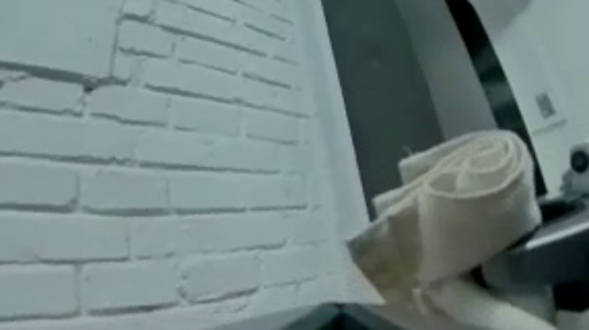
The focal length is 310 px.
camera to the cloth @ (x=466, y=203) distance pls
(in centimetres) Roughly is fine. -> 13 centimetres
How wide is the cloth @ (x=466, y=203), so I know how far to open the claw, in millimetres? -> 65 millimetres
